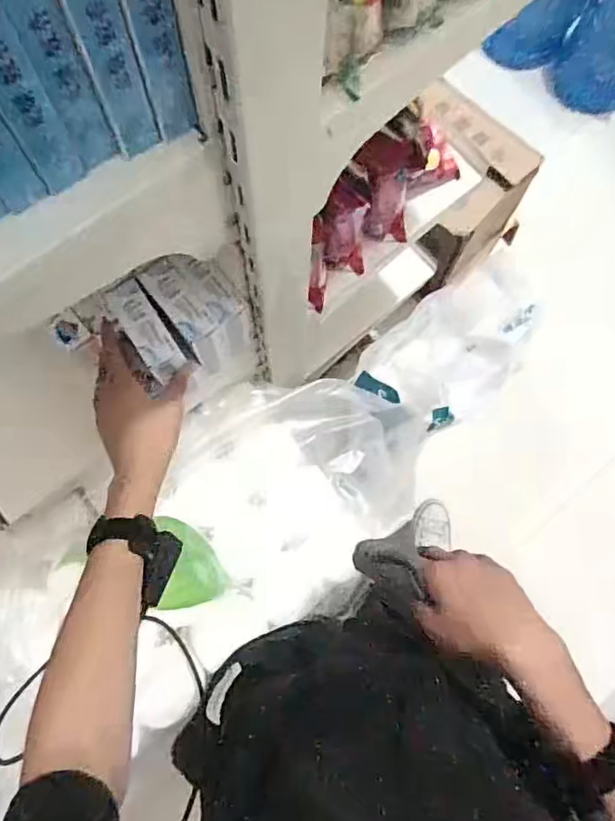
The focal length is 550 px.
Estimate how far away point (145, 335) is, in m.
0.538
